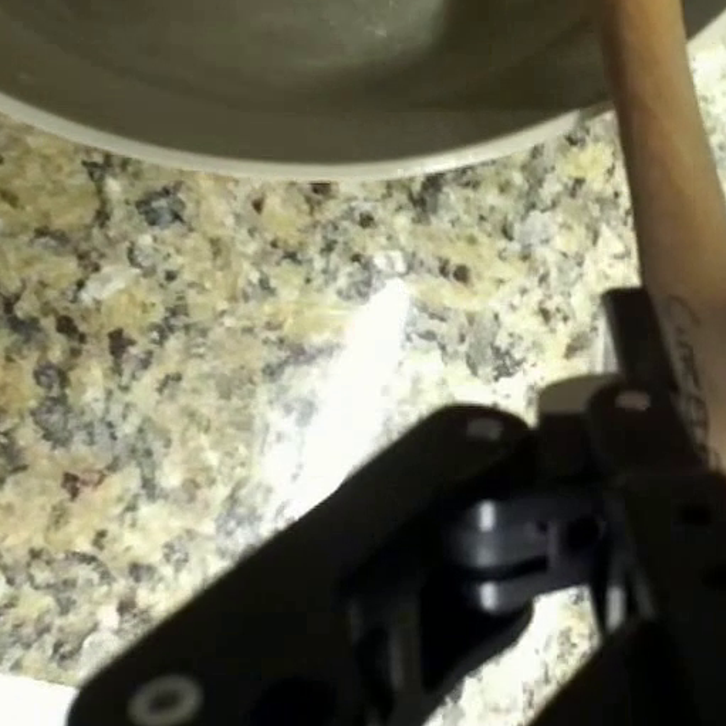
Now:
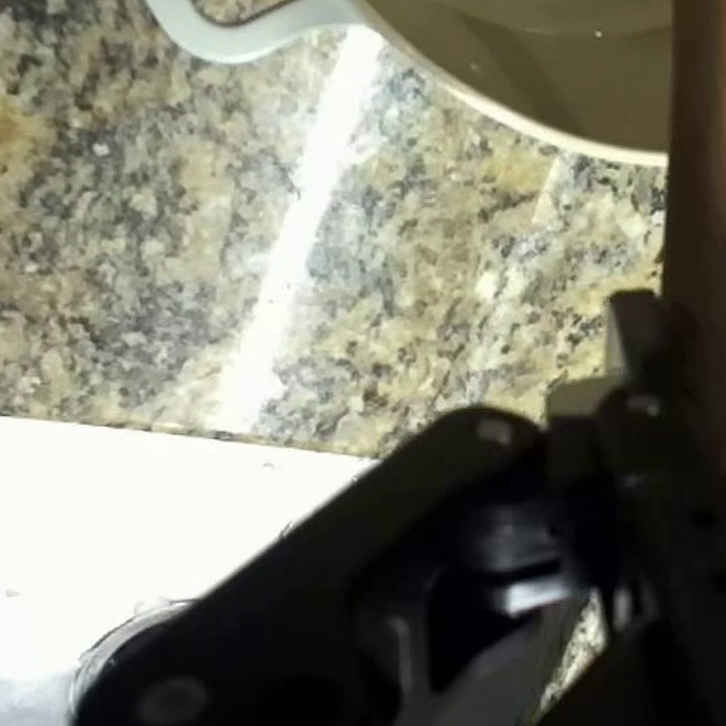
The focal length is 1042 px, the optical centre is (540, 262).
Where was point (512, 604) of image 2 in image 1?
moved
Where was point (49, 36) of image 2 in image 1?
out of view
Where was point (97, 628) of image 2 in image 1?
out of view
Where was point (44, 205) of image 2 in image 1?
out of view
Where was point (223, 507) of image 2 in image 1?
out of view
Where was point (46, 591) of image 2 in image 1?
out of view
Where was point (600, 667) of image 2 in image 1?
on the gripper
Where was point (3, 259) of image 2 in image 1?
out of view
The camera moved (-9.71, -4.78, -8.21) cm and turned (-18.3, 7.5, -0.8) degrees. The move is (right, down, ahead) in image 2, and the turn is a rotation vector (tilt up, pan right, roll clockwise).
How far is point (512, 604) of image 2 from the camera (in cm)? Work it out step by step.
In image 1: it moved, so can't triangulate
Depth by eye ≈ 12.2 cm
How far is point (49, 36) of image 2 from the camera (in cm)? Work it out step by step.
In image 1: out of view, so can't triangulate
Depth by eye ≈ 29.1 cm
